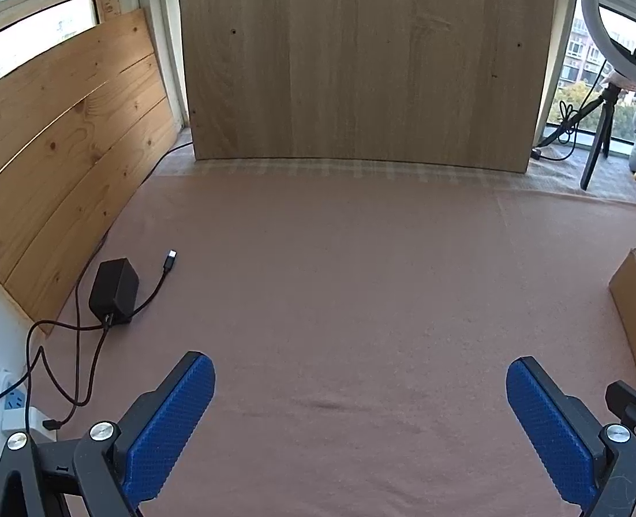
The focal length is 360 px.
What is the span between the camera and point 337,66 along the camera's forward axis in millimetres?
443

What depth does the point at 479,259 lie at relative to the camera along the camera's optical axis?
0.374 m

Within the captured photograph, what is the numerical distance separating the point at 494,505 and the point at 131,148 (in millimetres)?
635

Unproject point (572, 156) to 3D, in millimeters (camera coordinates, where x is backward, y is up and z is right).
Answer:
(-524, 194, 474)

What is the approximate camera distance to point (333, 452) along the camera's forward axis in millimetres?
253

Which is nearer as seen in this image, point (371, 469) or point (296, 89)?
point (371, 469)

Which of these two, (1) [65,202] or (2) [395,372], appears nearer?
(2) [395,372]

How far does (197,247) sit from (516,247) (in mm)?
388

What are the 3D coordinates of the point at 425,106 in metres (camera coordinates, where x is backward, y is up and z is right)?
(-0.457, 0.217, 0.149)

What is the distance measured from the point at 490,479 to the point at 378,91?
0.479 metres

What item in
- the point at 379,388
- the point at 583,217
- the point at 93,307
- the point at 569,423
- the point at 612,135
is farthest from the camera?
the point at 612,135

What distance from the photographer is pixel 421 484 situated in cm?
22.7

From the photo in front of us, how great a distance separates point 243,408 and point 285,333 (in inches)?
3.30

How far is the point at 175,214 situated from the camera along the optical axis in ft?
1.527

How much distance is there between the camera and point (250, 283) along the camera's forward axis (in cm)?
37.6

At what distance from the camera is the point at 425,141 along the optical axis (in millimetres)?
487

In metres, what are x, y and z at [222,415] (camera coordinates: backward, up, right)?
(-0.280, -0.135, -0.085)

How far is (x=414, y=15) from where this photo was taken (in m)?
0.380

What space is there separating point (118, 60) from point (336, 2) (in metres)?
0.335

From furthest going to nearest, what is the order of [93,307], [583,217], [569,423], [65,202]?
[583,217], [65,202], [93,307], [569,423]

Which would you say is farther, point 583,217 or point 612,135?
point 612,135

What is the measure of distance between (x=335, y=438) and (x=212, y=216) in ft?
1.042

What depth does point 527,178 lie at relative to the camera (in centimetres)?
47.8
